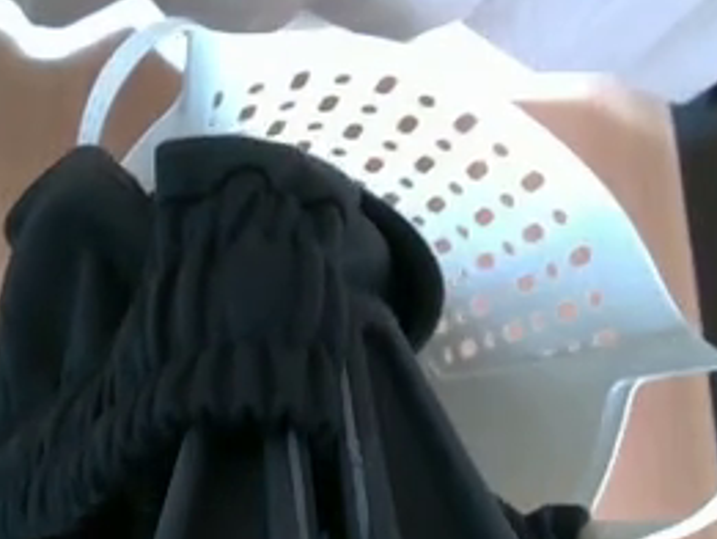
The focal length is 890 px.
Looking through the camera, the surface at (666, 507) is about 104 cm away.
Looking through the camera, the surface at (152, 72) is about 98 cm away.
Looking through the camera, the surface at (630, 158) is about 118 cm away.
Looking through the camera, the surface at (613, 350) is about 72 cm away.
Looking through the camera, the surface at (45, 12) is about 91 cm away.
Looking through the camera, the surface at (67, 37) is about 96 cm away.
